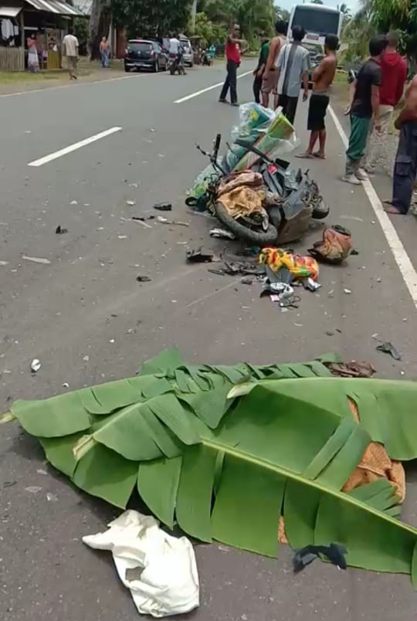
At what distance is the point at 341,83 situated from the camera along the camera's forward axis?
3784cm

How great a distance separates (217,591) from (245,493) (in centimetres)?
49

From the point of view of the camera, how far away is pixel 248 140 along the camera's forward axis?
26.0ft

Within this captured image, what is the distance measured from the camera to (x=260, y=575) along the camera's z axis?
282 centimetres

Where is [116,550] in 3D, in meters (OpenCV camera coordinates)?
(-0.37, 0.97, 2.78)

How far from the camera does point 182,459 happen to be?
3160mm

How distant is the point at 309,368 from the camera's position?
3934 millimetres

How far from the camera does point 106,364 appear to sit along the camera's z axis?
4.34 meters

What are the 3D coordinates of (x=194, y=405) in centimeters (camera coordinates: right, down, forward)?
(-7, 47, 336)

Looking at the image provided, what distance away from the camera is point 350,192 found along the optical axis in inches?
392

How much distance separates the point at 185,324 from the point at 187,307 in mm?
363

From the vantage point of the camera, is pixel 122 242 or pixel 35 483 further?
pixel 122 242

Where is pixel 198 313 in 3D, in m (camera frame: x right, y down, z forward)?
(-0.08, 0.03, 5.29)

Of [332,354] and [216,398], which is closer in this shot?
[216,398]

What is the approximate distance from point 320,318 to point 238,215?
188cm

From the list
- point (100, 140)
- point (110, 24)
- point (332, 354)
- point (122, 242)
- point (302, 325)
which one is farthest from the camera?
point (110, 24)

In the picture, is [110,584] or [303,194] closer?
[110,584]

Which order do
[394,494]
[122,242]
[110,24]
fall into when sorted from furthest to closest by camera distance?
[110,24], [122,242], [394,494]

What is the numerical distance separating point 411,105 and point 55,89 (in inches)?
622

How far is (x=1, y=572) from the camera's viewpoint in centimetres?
271

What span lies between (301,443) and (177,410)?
0.61 m

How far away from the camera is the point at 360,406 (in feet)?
11.7

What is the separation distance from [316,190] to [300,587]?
5722 millimetres
